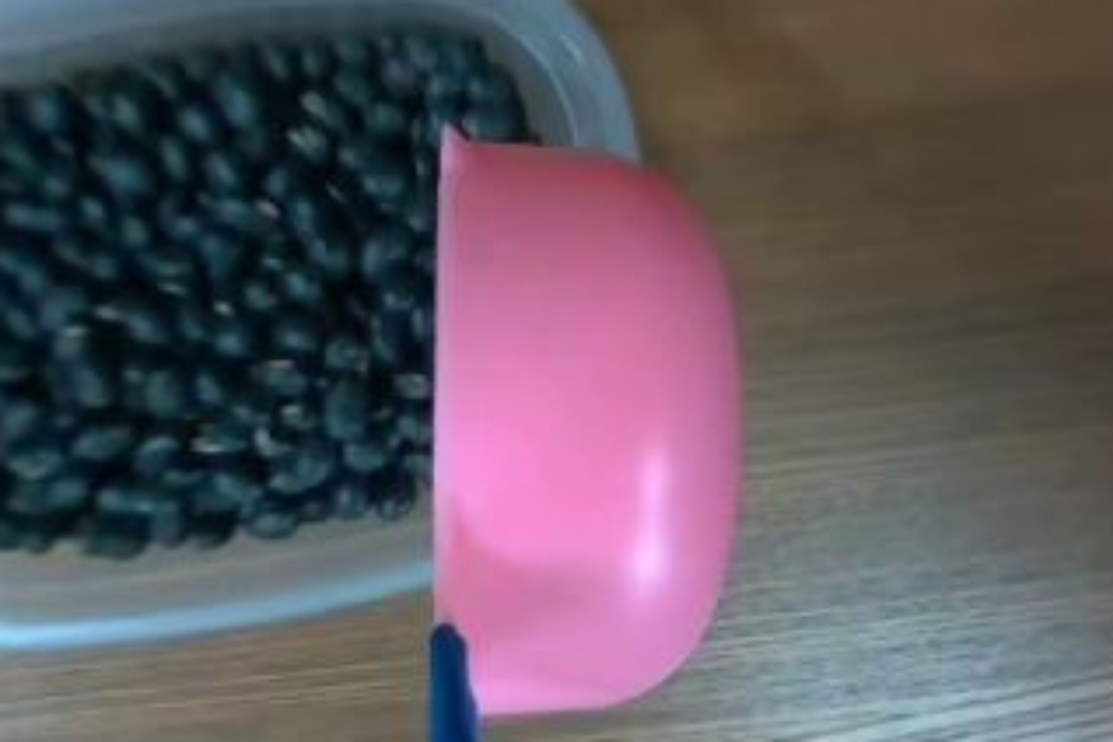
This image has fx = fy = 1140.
1. What distance is the pink scoop at (589, 376) from the camera at?
108 mm
2. I need the length of the pink scoop at (589, 376).
59 mm
